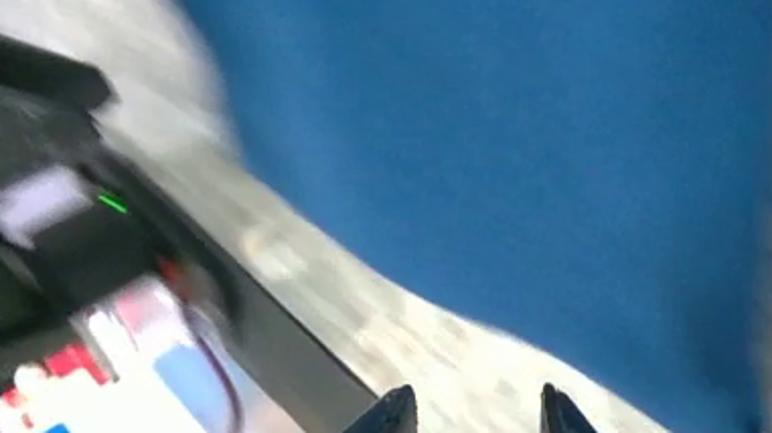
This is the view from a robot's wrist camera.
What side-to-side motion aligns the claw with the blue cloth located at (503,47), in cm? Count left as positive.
-0.5
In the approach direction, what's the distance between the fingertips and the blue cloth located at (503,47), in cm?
6.0
